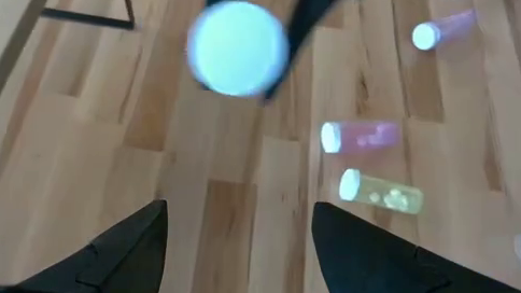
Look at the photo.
- fingers to the white cap at pixel (238, 40) forward along the approach axis: 0.01 m
- the pink bottle at pixel (348, 137) horizontal offset from tool tip: Right: 0.11 m
- end effector centering move for the white cap at pixel (238, 40): Left: 0.00 m, up: 0.05 m
- sensor-to-pink bottle at pixel (348, 137) distance: 0.31 m
